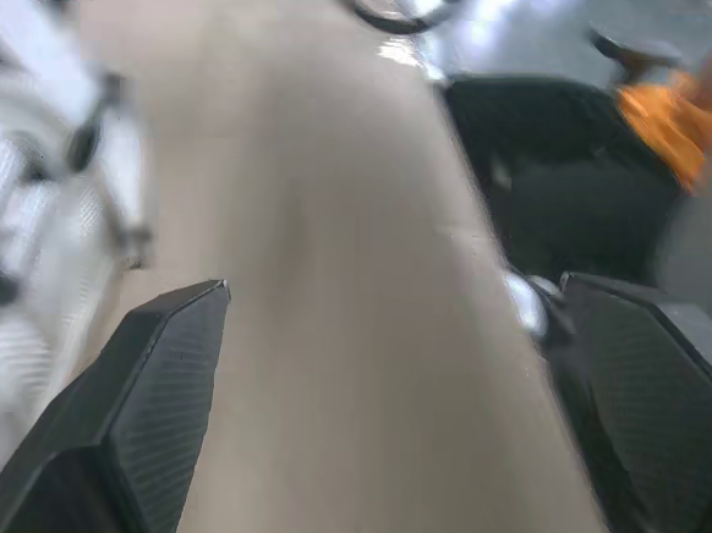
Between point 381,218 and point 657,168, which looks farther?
point 657,168

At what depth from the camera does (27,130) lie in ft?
0.426

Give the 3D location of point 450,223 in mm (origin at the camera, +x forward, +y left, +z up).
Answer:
(230, -45, 20)

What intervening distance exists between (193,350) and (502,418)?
13.0 centimetres

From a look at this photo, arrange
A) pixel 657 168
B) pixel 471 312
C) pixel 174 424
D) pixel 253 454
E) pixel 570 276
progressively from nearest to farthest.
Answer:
pixel 174 424, pixel 570 276, pixel 253 454, pixel 471 312, pixel 657 168

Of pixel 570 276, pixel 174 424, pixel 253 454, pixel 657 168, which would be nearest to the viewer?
pixel 174 424

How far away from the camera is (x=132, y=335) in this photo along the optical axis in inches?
2.70

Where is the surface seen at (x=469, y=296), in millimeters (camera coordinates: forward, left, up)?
(206, -48, -13)

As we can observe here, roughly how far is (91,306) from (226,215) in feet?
0.215

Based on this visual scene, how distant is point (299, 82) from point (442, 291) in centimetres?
14.5

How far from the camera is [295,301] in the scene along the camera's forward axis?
7.14 inches

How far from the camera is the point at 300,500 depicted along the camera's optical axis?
0.459ft

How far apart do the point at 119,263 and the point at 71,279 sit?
0.027 metres

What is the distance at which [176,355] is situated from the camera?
73 millimetres

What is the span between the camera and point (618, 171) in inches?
34.98

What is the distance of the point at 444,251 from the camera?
218mm

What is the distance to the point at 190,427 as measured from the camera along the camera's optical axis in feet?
0.257

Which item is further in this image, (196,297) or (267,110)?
(267,110)

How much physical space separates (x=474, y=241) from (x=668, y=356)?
161 mm

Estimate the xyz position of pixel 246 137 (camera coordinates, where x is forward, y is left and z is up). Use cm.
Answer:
(22.9, 5.1, 6.1)

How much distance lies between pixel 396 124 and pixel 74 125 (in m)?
0.169

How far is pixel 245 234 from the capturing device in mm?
194

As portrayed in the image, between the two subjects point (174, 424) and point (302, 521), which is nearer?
point (174, 424)
